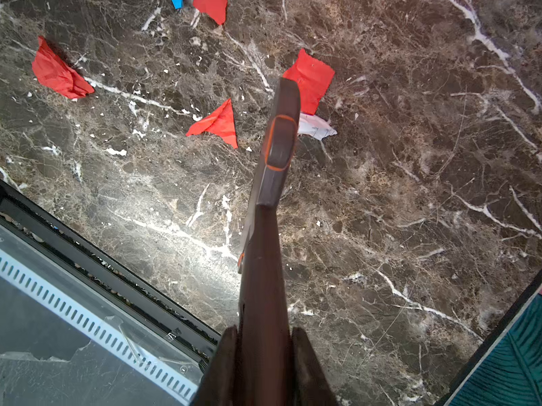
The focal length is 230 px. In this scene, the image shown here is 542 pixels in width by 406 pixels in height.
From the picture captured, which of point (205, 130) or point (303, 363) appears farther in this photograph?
point (205, 130)

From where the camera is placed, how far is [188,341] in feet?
1.182

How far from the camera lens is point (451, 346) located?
14.36 inches

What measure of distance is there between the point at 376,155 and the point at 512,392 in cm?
40.6

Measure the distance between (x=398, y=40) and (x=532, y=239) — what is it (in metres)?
0.341

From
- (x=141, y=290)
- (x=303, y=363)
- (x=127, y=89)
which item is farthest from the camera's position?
(x=141, y=290)

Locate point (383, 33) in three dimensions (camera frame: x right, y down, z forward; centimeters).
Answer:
(15.9, -22.4, 33.7)

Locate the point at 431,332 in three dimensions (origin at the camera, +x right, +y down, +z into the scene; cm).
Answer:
(25.3, 19.2, 36.3)

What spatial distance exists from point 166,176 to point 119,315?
22.5 centimetres

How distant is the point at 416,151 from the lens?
0.348m

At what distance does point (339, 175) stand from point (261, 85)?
0.558 feet

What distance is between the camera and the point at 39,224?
0.348m

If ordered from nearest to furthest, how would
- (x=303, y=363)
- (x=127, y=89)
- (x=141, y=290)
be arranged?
(x=303, y=363) < (x=127, y=89) < (x=141, y=290)

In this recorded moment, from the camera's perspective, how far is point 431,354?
36.5 centimetres

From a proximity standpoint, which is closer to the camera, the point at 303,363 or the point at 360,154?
the point at 303,363

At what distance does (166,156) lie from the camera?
0.344 meters

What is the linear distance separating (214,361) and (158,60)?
0.389 m

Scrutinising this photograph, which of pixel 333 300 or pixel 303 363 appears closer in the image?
pixel 303 363

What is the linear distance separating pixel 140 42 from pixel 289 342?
0.417m

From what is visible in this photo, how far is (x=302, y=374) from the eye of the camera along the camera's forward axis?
6.4 centimetres

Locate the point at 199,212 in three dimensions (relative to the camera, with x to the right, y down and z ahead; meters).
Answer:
(-0.111, 0.015, 0.349)

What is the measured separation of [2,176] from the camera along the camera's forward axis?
34.2 cm

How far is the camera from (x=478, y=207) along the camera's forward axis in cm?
35.3
